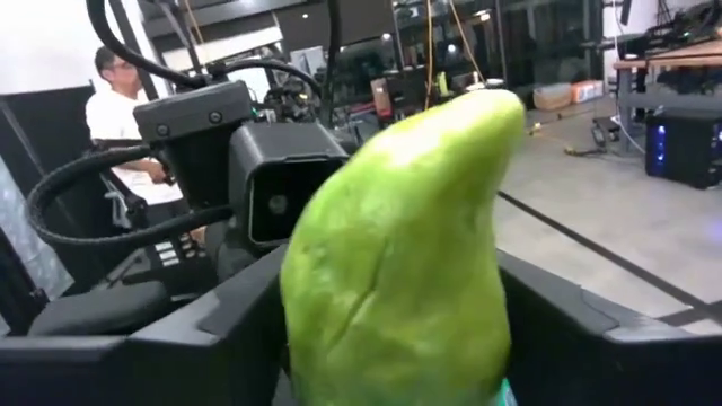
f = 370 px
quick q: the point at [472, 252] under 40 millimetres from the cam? No.
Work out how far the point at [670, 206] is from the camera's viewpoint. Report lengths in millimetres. Approx. 2342 millimetres.
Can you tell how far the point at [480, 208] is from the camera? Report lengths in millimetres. Approx. 69 millimetres.
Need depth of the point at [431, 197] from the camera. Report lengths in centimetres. Approx. 6.4 centimetres.
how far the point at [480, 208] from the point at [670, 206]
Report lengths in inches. Approx. 119.0 inches.
